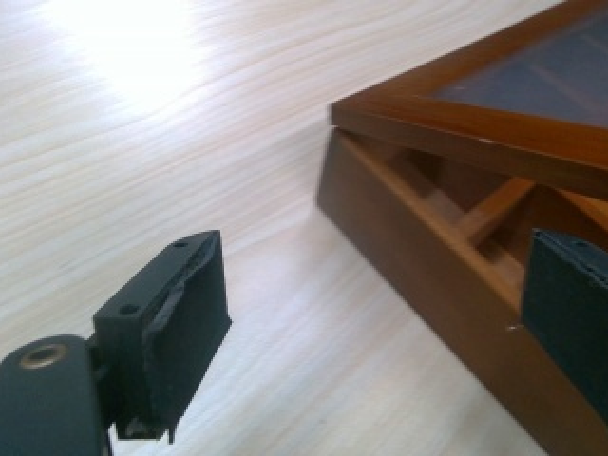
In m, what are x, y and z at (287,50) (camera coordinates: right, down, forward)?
(-0.011, -0.121, 0.282)

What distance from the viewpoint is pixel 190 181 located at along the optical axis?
21.3cm

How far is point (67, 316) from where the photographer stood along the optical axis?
171 mm

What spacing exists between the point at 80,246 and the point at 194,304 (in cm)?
13.1

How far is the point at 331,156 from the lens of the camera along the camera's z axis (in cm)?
18.5

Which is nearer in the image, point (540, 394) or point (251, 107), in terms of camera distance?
point (540, 394)

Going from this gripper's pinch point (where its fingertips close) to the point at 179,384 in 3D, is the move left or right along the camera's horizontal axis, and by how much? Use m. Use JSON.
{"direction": "left", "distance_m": 0.040}

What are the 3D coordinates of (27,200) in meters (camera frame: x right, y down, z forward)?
(-0.126, -0.013, 0.198)

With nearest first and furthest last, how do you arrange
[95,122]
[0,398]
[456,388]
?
[0,398]
[456,388]
[95,122]

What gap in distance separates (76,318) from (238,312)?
0.063 m

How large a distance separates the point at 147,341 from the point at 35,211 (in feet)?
0.535

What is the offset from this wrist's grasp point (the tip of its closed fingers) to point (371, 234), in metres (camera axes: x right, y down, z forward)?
(0.013, -0.005, 0.073)

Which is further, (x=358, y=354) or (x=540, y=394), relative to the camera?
(x=358, y=354)

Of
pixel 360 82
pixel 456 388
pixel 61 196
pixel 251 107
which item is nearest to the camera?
pixel 456 388

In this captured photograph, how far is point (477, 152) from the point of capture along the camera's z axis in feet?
0.446

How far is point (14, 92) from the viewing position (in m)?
0.233

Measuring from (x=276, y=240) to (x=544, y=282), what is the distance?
13.2 centimetres

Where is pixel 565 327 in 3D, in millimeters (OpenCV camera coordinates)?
(52, 20, 78)

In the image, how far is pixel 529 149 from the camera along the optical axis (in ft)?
0.409

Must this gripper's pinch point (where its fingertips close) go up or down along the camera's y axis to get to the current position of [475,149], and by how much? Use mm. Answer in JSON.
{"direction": "up", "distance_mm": 34}

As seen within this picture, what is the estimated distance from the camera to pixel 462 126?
0.144m

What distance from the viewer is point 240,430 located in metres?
0.154

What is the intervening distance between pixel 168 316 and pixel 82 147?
180 millimetres

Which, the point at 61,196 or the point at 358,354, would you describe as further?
the point at 61,196

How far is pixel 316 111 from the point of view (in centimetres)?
25.3

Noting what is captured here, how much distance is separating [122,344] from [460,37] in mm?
343

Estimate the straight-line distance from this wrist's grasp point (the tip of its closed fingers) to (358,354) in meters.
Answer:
0.077
